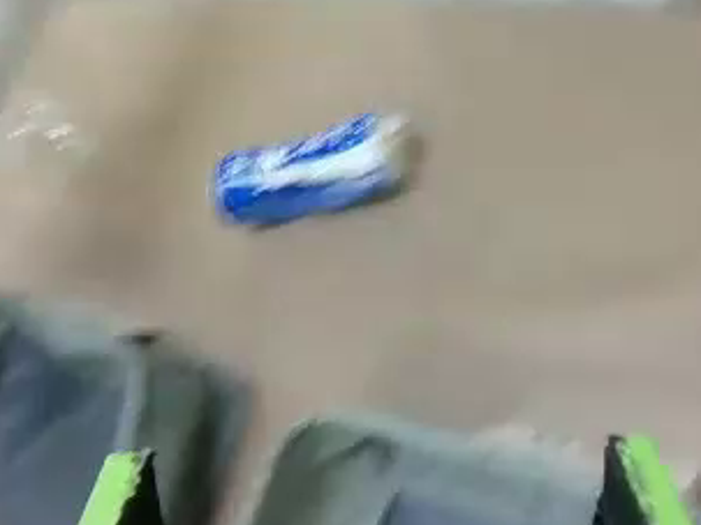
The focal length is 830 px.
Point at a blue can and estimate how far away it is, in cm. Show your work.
Location: (345, 165)
Edges: (215, 201), (411, 145)
Size in pixels = sqrt((411 - 215)^2 + (201 - 145)^2) = 204 px
Real size: about 14.2 cm
Distance = focal length * real size / size in pixels = 830 * 14.2 / 204 = 57.8 cm
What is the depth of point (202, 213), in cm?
63.9
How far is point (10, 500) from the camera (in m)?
0.600
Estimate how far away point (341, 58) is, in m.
0.639
